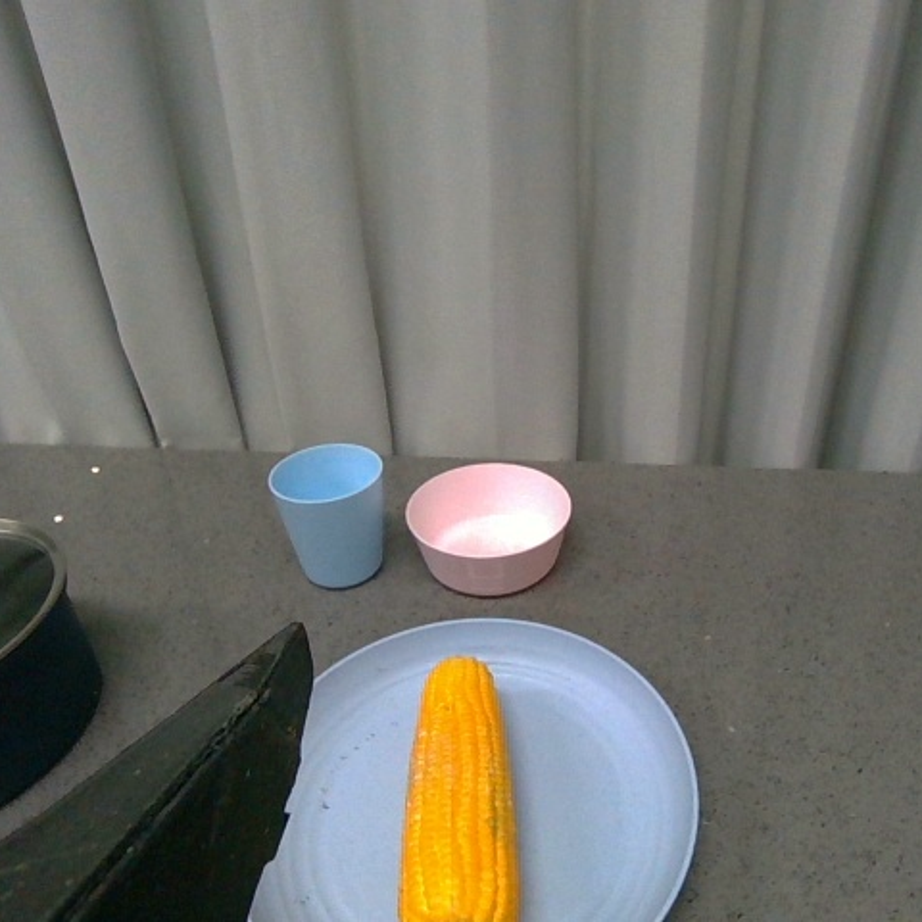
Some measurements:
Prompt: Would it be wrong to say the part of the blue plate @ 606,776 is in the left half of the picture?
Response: yes

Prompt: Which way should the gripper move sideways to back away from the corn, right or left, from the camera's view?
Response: right

